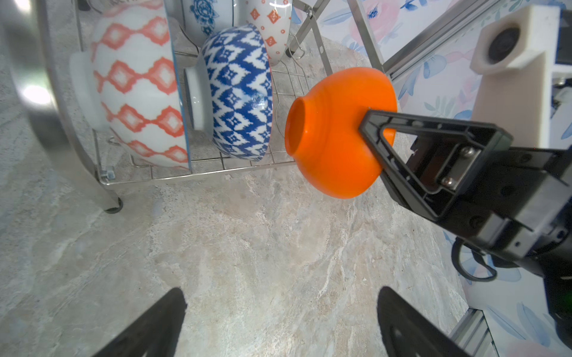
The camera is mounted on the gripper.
Input: Which is nearer to us in this shot, the spot at pixel column 344, row 222 or the spot at pixel column 53, row 117?
A. the spot at pixel column 53, row 117 B. the spot at pixel column 344, row 222
Output: A.
Input: Depth of the spot at pixel column 82, row 175 from the viewer?
A. 4.6 in B. 1.7 in C. 2.8 in D. 7.6 in
Output: A.
Input: What's the distance to the spot at pixel column 386, row 204 from the camera position?
A. 9.8 in B. 17.7 in
Output: B.
Input: Work out how far the spot at pixel column 332, row 155 is from the camera's viewpoint.
A. 5.9 in B. 15.8 in C. 9.6 in D. 25.9 in
Output: A.
Input: State how much farther from the camera the spot at pixel column 476, row 327 is than the spot at pixel column 99, row 109.
A. 10.3 in B. 15.3 in C. 7.0 in
Output: B.
Input: The spot at pixel column 82, row 175 to the spot at pixel column 344, row 222, how far?
A. 13.6 in B. 25.4 in
Output: A.
